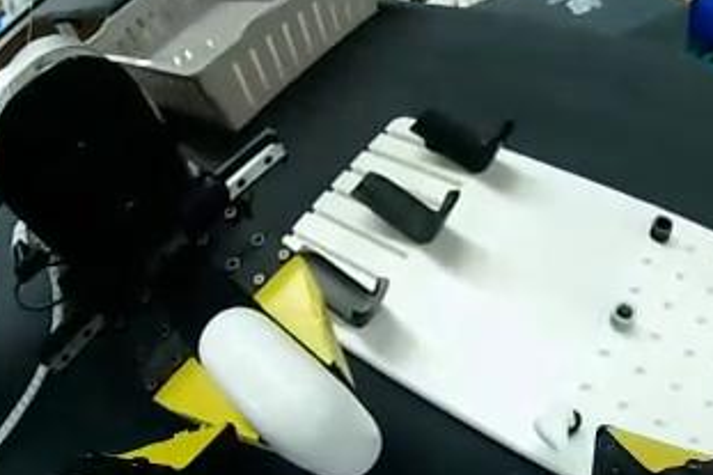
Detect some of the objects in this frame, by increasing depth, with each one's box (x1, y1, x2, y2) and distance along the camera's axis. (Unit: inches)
1. black plastic hook: [353, 172, 461, 246]; 10.5 in
2. black plastic hook: [413, 110, 514, 174]; 11.6 in

